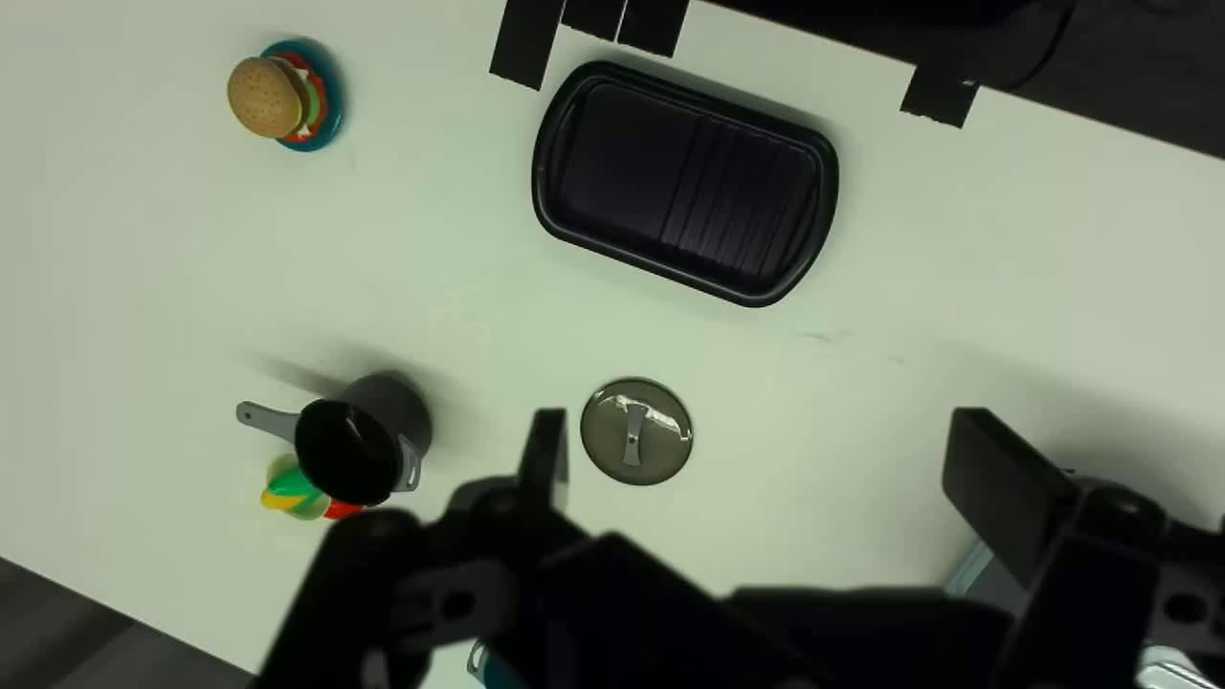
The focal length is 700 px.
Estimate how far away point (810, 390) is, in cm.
64.2
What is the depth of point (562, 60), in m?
0.60
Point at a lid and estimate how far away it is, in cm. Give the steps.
Location: (635, 427)
Endpoints: (589, 400), (685, 463)
Span in pixels = sqrt((685 - 589)^2 + (463 - 400)^2) = 115 px
Real span ≈ 11.3 cm
Depth = focal length * real span / span in pixels = 700 * 11.3 / 115 = 68.8 cm
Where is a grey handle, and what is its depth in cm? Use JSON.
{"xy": [265, 419], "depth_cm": 70.8}
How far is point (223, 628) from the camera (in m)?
0.90
